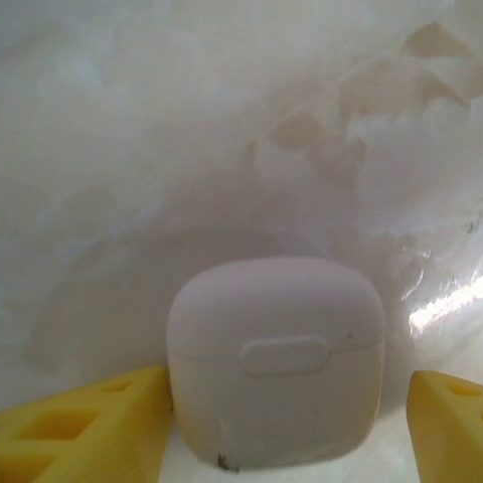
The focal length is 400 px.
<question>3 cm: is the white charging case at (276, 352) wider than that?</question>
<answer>Yes</answer>
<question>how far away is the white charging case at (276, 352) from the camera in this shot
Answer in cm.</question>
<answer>Its depth is about 7.5 cm.</answer>
